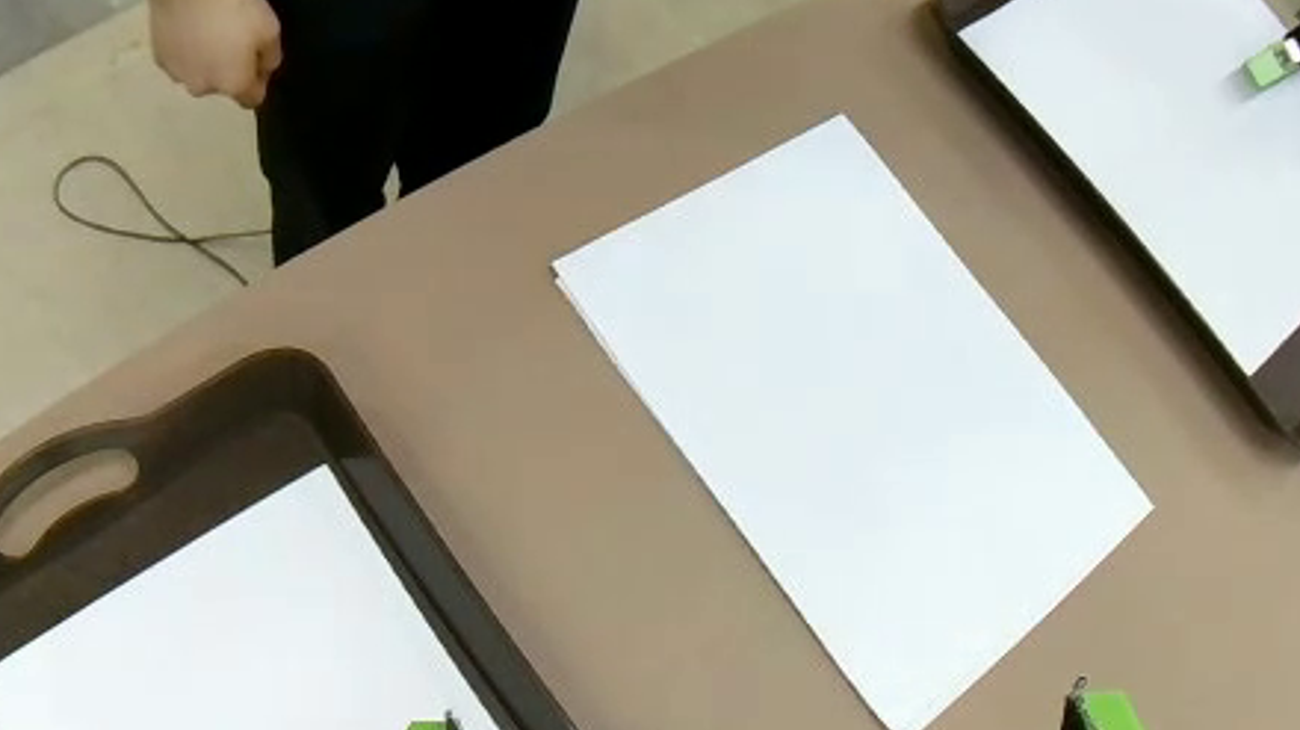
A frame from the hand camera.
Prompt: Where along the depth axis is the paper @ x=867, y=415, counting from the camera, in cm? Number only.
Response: 56.4

